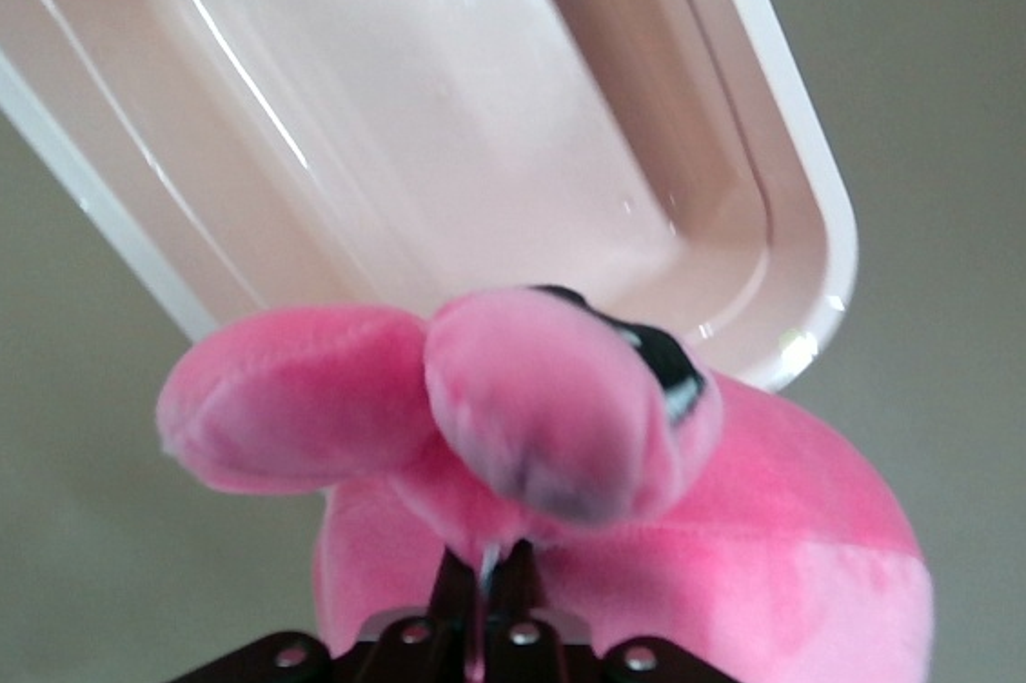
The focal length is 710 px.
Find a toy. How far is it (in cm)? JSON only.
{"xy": [698, 514], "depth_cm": 14.7}
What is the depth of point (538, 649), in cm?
11.3
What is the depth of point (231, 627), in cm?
46.8
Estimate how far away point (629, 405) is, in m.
0.14
